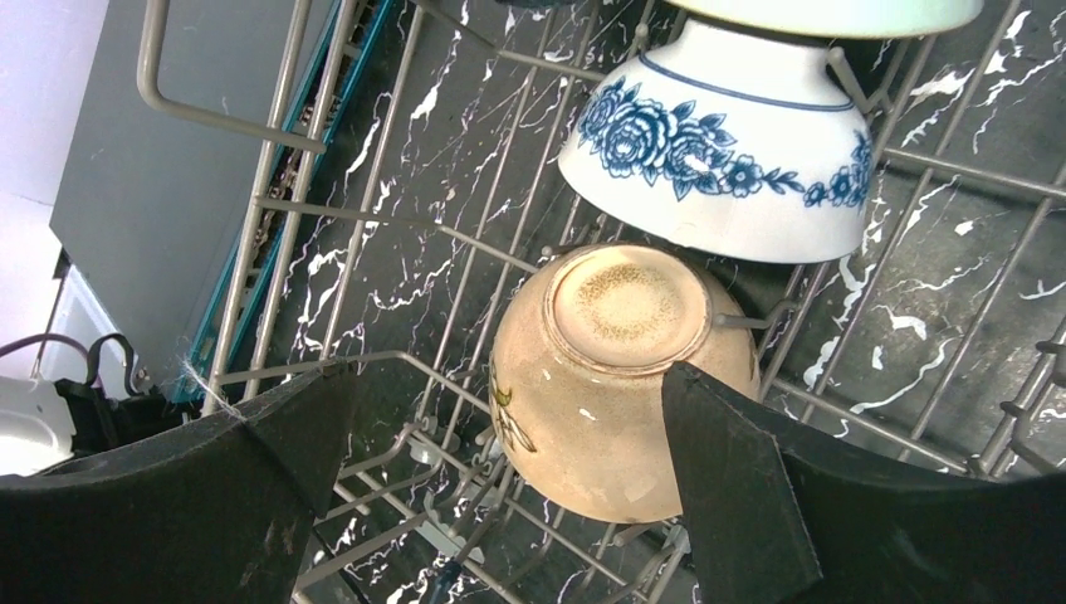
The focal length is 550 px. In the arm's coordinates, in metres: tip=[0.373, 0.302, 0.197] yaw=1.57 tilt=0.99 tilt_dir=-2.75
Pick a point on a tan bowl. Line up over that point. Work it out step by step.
Tan bowl: pixel (609, 315)
Where the gripper would land: (571, 360)
Gap right in the image ≈ 0.008 m
Gap up in the image ≈ 0.016 m
Image right, in the arm's axes = (cos(yaw), sin(yaw)) = (cos(1.57), sin(1.57)) = (0.001, 1.000)
Image up, in the arm's axes = (-sin(yaw), cos(yaw)) = (-1.000, 0.001)
Move = gap right * image right + gap up * image up = 0.008 * (0.001, 1.000) + 0.016 * (-1.000, 0.001) = (-0.016, 0.008) m
Goal = tip + move = (0.373, 0.302) + (-0.016, 0.008) = (0.357, 0.310) m
Length of the move = sqrt((-0.016)^2 + 0.008^2) = 0.018 m
Lined up to begin with (within 0.02 m)? 0.018 < 0.02, so yes
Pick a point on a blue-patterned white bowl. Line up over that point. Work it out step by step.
Blue-patterned white bowl: pixel (715, 151)
Where the gripper would land: (571, 360)
Gap right in the image ≈ 0.049 m
Gap up in the image ≈ 0.064 m
Image right, in the arm's axes = (cos(yaw), sin(yaw)) = (cos(1.57), sin(1.57)) = (0.001, 1.000)
Image up, in the arm's axes = (-sin(yaw), cos(yaw)) = (-1.000, 0.001)
Move = gap right * image right + gap up * image up = 0.049 * (0.001, 1.000) + 0.064 * (-1.000, 0.001) = (-0.064, 0.049) m
Goal = tip + move = (0.373, 0.302) + (-0.064, 0.049) = (0.309, 0.351) m
Length of the move = sqrt((-0.064)^2 + 0.049^2) = 0.081 m
Lined up to begin with (within 0.02 m)? 0.081 >= 0.02, so no
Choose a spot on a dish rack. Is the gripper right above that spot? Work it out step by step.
Dish rack: pixel (490, 496)
Where the gripper would land: (571, 360)
Gap right in the image ≈ -0.130 m
Gap up in the image ≈ -0.107 m
Image right, in the arm's axes = (cos(yaw), sin(yaw)) = (cos(1.57), sin(1.57)) = (0.001, 1.000)
Image up, in the arm's axes = (-sin(yaw), cos(yaw)) = (-1.000, 0.001)
Move = gap right * image right + gap up * image up = -0.130 * (0.001, 1.000) + (-0.107) * (-1.000, 0.001) = (0.107, -0.130) m
Goal = tip + move = (0.373, 0.302) + (0.107, -0.130) = (0.480, 0.172) m
Length of the move = sqrt(0.107^2 + (-0.130)^2) = 0.168 m
Lined up (within 0.02 m)? 0.168 >= 0.02, so no
